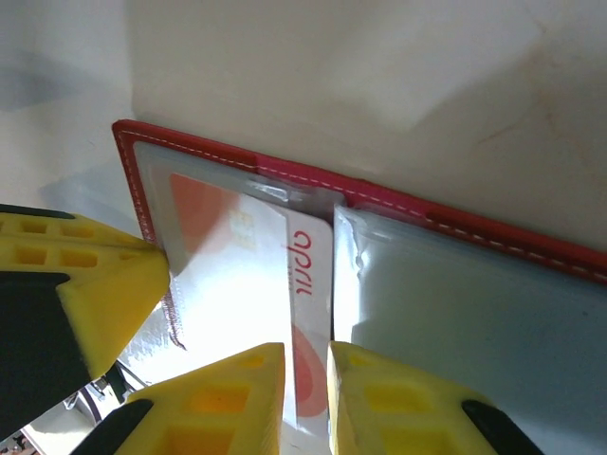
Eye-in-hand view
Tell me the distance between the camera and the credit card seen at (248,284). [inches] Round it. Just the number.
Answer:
4
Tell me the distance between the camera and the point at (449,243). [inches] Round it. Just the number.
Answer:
3
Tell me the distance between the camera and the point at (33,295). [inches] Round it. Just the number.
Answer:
4
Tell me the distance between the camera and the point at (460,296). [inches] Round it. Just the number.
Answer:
3
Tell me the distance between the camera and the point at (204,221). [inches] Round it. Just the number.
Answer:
4
